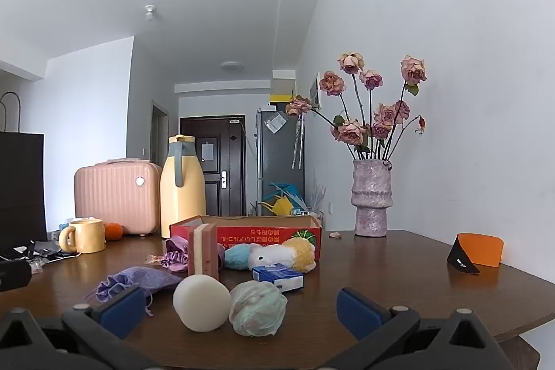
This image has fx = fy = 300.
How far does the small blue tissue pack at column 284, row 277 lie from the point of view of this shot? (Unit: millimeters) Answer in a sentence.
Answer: The small blue tissue pack at column 284, row 277 lies at roughly 412 mm from the camera.
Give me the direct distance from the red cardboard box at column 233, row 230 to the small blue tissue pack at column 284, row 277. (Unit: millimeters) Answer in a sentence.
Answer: From the red cardboard box at column 233, row 230 to the small blue tissue pack at column 284, row 277 it is 219 mm.
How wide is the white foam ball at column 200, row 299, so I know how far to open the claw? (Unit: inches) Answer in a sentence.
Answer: To fit around the white foam ball at column 200, row 299, the fingers should spread 2.5 in.
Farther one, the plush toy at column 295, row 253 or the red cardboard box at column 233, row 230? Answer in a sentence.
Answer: Of the plush toy at column 295, row 253 and the red cardboard box at column 233, row 230, the one sitting further away is the red cardboard box.
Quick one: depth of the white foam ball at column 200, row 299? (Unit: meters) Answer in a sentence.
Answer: The camera sees the white foam ball at column 200, row 299 at a depth of 0.291 m.
